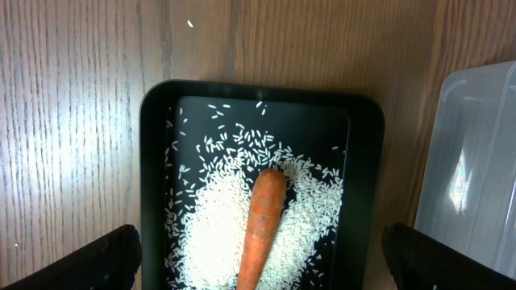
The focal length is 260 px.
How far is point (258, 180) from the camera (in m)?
0.225
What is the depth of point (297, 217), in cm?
25.1
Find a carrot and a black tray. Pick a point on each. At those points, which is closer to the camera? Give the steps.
Carrot: at (269, 189), depth ≈ 21.9 cm
Black tray: at (348, 111), depth ≈ 24.1 cm
Depths: 21.9 < 24.1
Closer: carrot
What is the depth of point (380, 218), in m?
0.270
